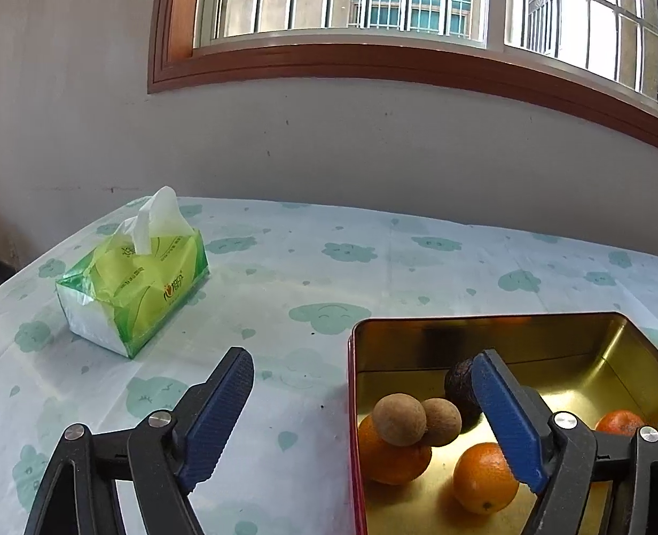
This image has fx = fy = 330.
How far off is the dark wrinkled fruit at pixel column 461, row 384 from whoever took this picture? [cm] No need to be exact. Around 18 cm
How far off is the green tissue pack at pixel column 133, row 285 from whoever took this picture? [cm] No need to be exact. Around 23 cm
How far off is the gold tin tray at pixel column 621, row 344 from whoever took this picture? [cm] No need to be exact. Around 19 cm
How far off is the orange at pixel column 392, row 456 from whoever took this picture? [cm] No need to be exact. Around 14 cm
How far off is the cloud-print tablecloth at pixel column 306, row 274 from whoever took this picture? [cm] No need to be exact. Around 35 cm
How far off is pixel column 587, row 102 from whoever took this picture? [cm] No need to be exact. Around 42 cm
